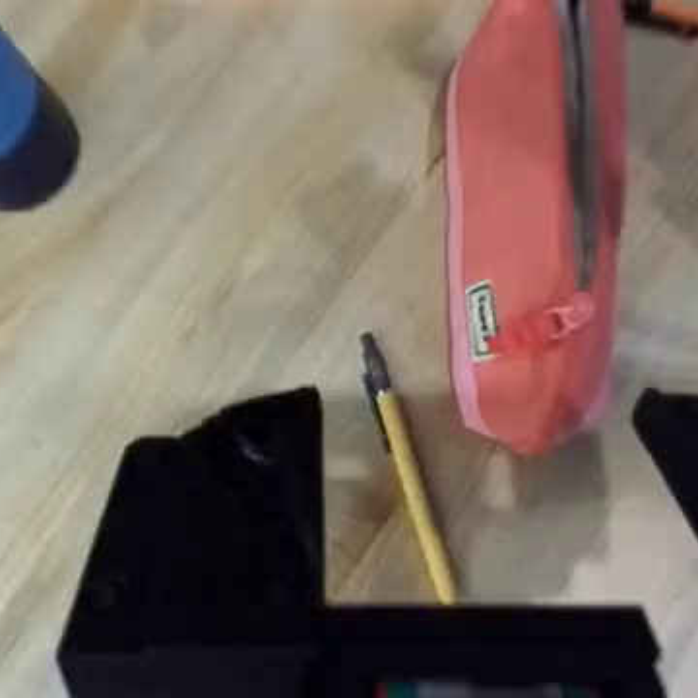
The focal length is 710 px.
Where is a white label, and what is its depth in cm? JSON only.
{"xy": [483, 317], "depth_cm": 33.0}
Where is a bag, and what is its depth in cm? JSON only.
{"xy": [534, 97], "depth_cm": 31.6}
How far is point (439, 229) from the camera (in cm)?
39.3
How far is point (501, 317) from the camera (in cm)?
31.8
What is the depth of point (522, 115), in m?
0.32
